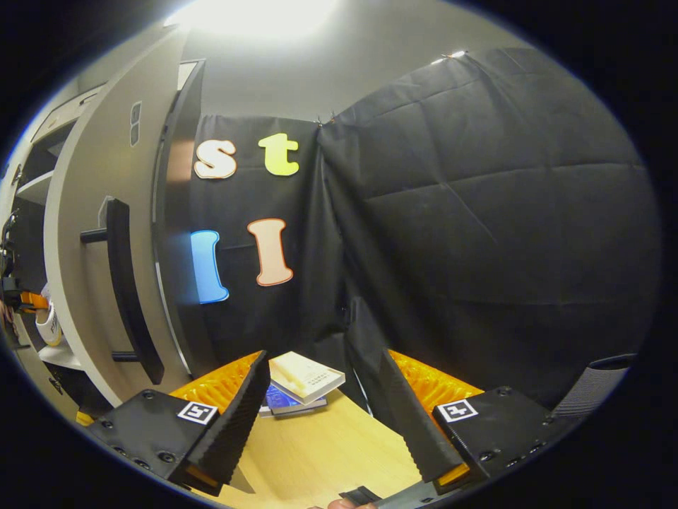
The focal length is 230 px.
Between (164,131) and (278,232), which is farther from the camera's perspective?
(278,232)

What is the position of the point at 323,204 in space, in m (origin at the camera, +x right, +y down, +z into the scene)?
(-0.072, -0.265, 1.031)

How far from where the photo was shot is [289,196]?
970 mm

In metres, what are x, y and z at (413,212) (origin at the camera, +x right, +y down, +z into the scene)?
(0.233, -0.148, 0.661)

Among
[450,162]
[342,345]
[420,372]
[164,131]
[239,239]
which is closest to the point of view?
[420,372]

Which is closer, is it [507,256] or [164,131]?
[164,131]

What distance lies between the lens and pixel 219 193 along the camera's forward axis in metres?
0.788

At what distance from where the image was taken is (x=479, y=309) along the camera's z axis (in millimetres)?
515

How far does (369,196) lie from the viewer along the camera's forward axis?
0.806 meters

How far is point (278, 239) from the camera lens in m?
0.930

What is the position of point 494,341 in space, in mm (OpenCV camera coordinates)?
(441, 267, 471)

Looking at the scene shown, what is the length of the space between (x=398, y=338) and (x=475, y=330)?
0.344m

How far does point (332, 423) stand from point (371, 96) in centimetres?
135.7

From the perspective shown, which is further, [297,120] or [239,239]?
[297,120]

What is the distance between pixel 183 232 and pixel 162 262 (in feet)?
0.709

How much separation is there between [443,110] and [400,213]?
43.6 cm

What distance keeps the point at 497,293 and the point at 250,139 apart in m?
1.171

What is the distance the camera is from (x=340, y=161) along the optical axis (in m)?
0.920

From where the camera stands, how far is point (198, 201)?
73.5 centimetres

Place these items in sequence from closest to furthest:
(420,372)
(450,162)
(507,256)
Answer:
(420,372) < (507,256) < (450,162)

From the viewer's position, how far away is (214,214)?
77.2 cm

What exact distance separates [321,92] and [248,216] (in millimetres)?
1040

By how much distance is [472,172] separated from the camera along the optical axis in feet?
1.622
